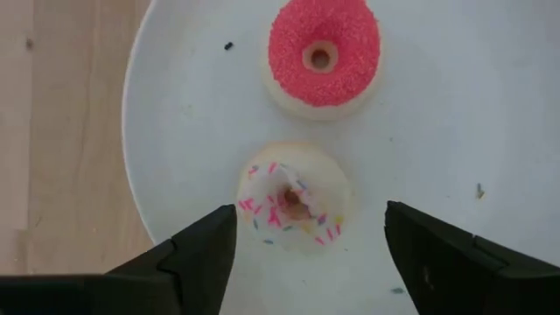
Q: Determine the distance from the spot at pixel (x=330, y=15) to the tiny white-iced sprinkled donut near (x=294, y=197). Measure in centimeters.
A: 7.2 centimeters
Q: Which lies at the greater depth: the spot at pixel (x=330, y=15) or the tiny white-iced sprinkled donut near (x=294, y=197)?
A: the tiny white-iced sprinkled donut near (x=294, y=197)
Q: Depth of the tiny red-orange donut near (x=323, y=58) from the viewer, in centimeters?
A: 11.1 centimeters
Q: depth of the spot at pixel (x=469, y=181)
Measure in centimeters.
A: 12.8 centimeters
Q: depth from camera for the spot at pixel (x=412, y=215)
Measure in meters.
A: 0.090 meters
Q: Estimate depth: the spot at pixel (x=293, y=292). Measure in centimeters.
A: 13.2 centimeters
